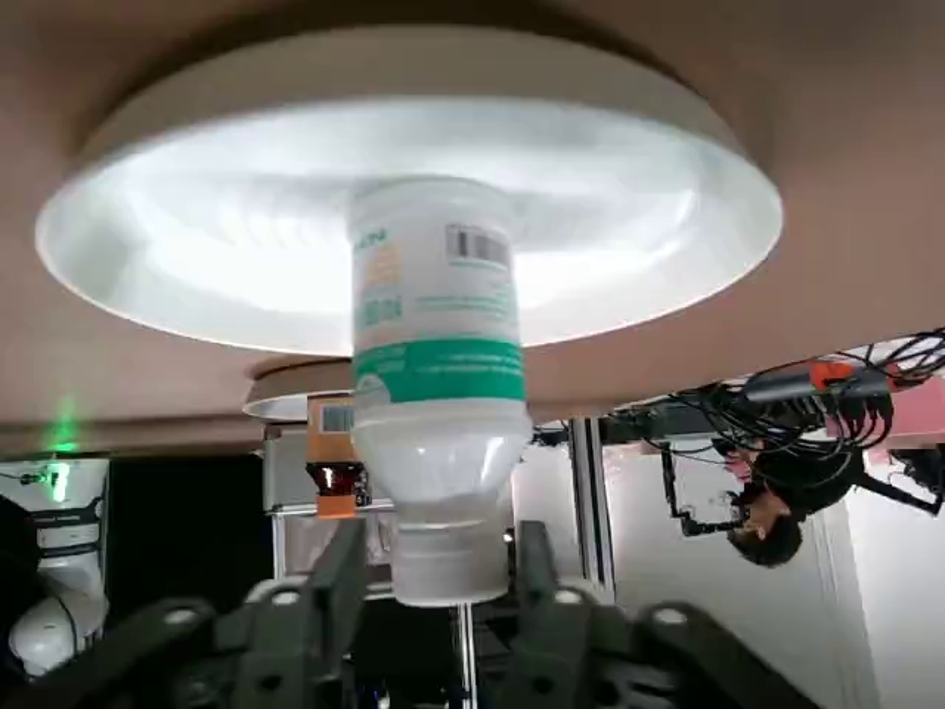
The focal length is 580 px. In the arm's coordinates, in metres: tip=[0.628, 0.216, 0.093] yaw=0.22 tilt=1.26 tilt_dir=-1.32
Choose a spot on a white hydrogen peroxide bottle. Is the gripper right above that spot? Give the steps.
White hydrogen peroxide bottle: at (437, 383)
Going straight down, the gripper lands at: (420, 233)
Gap right in the picture ≈ 0.003 m
Gap up in the picture ≈ 0.032 m (measured in the arm's xy plane; from this camera angle, the point appears below the landing spot)
Picture right, in the arm's axes = (cos(yaw), sin(yaw)) = (cos(0.22), sin(0.22)) = (0.976, 0.218)
Picture up, in the arm's axes = (-sin(yaw), cos(yaw)) = (-0.218, 0.976)
Move = gap right * picture right + gap up * picture up = 0.003 * (0.976, 0.218) + 0.032 * (-0.218, 0.976) = (-0.004, 0.032) m
New position = tip + move = (0.628, 0.216) + (-0.004, 0.032) = (0.624, 0.248) m
Length of the move = sqrt((-0.004)^2 + 0.032^2) = 0.032 m
Lined up (within 0.02 m)? 0.032 >= 0.02, so no
